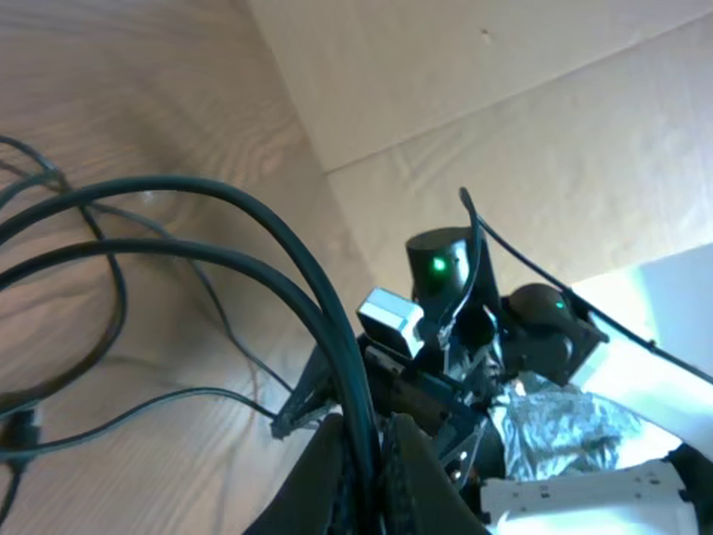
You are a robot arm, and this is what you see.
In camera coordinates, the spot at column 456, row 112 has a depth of 89 centimetres.
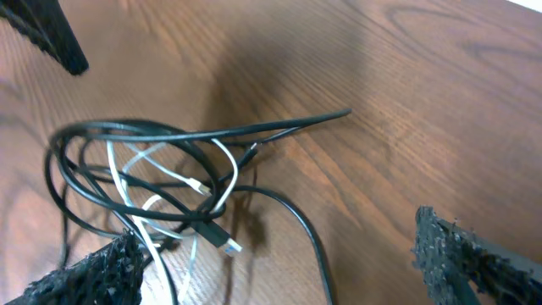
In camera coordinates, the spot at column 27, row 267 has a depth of 24 centimetres.
